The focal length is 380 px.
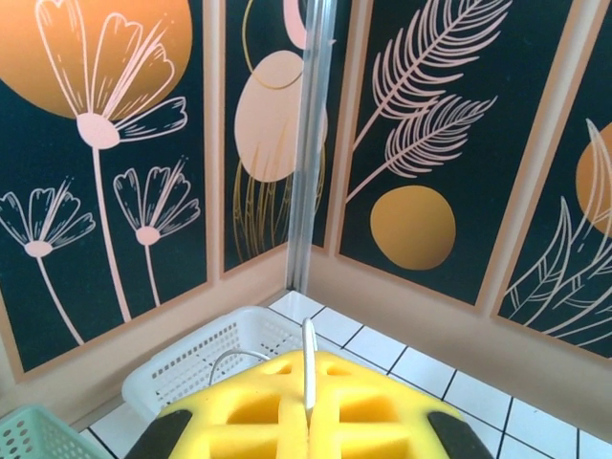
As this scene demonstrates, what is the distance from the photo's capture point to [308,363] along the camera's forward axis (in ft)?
0.265

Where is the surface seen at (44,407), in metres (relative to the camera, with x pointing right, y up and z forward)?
(-0.330, -0.224, 0.476)

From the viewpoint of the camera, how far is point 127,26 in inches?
18.10

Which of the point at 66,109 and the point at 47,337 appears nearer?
the point at 66,109

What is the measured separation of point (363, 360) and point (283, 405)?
2.289ft

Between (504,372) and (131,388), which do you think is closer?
(131,388)

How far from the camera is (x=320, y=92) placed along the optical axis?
0.774 meters

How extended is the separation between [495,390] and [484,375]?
2.73 inches

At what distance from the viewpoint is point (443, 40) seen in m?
0.626

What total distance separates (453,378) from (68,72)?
0.763 metres

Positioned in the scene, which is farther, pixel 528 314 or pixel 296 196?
pixel 296 196

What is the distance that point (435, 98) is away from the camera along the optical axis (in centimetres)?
66.1

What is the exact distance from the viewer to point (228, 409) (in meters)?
0.070

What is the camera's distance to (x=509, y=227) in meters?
0.653

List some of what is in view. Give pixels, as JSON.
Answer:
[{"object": "white cable", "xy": [308, 359]}]

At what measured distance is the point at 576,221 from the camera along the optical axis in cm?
59.3

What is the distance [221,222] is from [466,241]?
1.503 ft

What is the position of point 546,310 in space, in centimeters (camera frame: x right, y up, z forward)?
(42.4, -13.8, 65.6)
